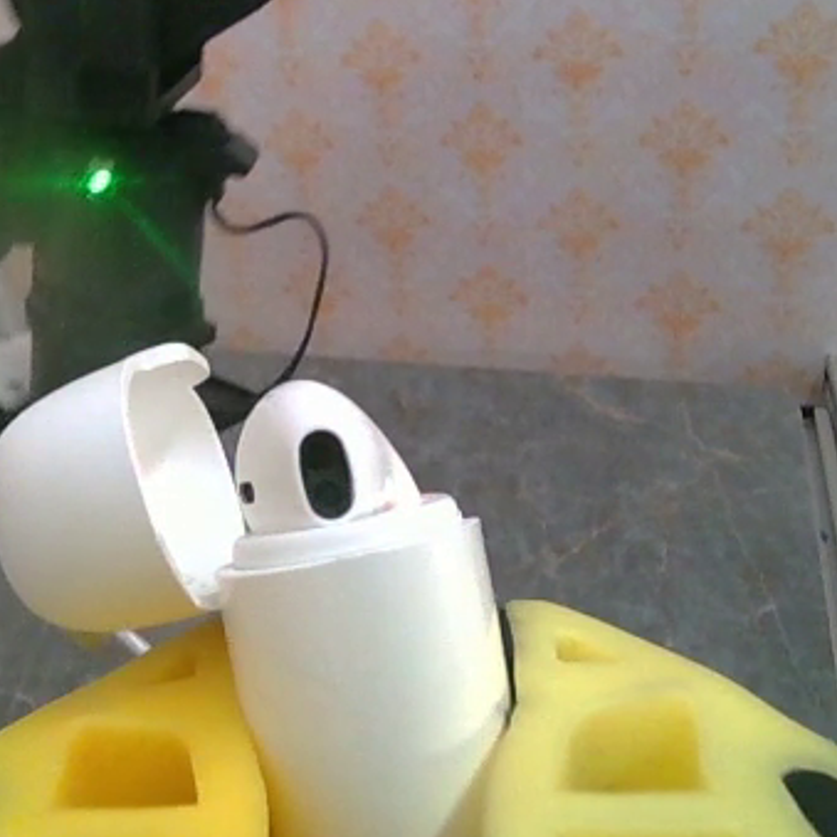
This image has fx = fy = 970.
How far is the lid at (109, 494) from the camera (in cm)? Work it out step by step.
Actual size ≈ 2.0 cm
Opposite edges: (83, 378), (140, 626)
Size in the image = sqrt((140 - 83)^2 + (626 - 378)^2) = 254 px
Distance = focal length * actual size / size in the image = 970 * 2.0 / 254 = 7.6 cm
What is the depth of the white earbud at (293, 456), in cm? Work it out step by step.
Actual size ≈ 1.1 cm
Opposite edges: (237, 467), (385, 440)
Size in the image = sqrt((385 - 237)^2 + (467 - 440)^2) = 150 px
Distance = focal length * actual size / size in the image = 970 * 1.1 / 150 = 7.1 cm
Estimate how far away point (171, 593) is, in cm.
7.2
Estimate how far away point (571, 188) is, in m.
0.70
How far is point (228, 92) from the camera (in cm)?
75.1
